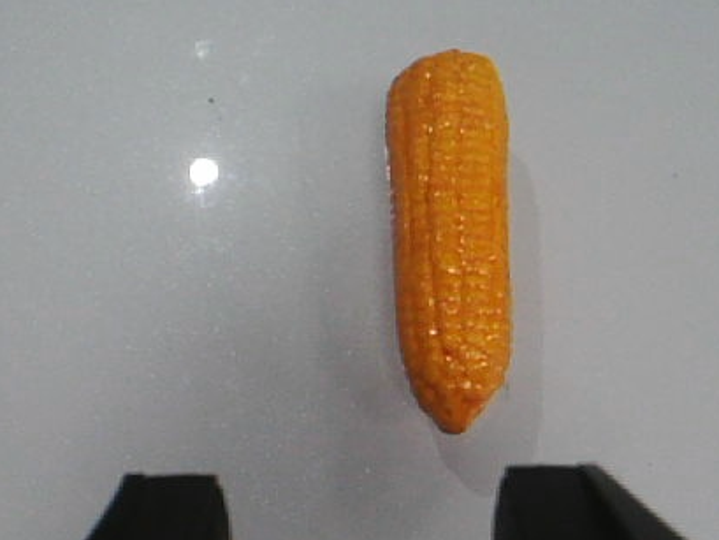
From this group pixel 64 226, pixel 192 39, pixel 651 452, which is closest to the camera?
pixel 651 452

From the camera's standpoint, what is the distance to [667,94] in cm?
34.3

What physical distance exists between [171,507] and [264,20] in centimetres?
30.4

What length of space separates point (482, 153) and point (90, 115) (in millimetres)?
169

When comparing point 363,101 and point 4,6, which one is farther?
point 4,6

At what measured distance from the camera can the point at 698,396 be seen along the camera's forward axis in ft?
0.97

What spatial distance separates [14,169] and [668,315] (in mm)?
259

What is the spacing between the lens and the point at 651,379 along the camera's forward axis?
0.986 ft

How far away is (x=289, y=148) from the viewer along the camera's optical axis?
0.35 m

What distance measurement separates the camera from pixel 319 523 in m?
0.29

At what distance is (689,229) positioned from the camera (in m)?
0.32

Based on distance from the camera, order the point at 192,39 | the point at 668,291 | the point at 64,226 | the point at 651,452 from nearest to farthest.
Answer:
the point at 651,452 → the point at 668,291 → the point at 64,226 → the point at 192,39

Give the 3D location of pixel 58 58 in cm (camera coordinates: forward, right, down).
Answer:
(37.2, -12.8, -9.0)

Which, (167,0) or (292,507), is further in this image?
(167,0)

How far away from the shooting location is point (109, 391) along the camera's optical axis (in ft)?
1.03

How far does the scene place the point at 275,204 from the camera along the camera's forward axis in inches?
13.29

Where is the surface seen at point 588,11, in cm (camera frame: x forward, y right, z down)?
(36.1, 9.3, -10.5)

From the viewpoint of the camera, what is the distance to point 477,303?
275 mm

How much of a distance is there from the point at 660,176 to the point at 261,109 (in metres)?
0.16

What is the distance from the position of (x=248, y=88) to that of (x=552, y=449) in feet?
0.61

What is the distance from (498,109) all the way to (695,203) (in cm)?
8.5

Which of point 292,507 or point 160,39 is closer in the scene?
point 292,507

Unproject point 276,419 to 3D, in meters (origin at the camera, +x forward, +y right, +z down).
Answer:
(0.305, -0.029, 0.053)
